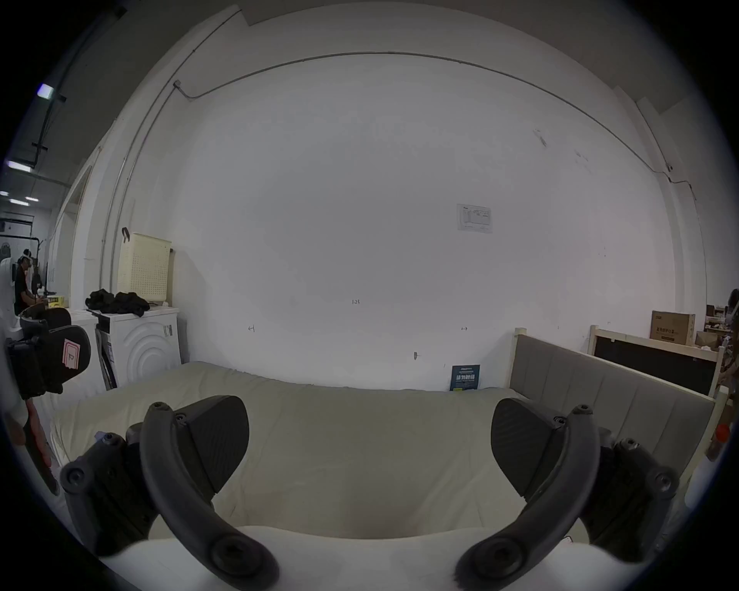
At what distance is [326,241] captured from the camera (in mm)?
1181

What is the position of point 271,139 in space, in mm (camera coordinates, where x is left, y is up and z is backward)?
(702, 1124, -1203)

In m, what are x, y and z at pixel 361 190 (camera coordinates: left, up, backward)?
(0.044, 0.608, -1.167)

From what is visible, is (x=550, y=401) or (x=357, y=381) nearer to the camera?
(x=550, y=401)

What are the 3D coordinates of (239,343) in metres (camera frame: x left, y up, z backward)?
(0.831, -0.305, -1.217)

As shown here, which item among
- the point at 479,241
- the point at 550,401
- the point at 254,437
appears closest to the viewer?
the point at 254,437

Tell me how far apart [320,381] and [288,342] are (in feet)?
0.955

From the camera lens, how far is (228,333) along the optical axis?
4.011ft

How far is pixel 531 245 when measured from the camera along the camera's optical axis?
1.112 metres

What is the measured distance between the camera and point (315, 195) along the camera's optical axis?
3.884ft

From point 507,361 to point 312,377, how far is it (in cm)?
117.1

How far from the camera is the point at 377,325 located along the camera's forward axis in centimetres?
117.0

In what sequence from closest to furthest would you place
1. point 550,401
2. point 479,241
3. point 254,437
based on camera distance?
point 254,437, point 550,401, point 479,241

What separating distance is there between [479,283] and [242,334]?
57.47 inches

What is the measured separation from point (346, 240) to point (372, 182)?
14.85 inches

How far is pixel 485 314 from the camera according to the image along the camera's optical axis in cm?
113.7

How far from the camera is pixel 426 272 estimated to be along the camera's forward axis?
1.154 meters

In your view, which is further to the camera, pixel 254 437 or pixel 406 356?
pixel 406 356

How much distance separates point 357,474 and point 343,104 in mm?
2001

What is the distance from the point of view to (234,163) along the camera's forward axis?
1220mm

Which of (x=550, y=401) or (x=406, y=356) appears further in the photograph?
(x=406, y=356)

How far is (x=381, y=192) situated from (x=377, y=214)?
0.451 feet

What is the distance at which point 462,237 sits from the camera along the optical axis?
113.9 cm
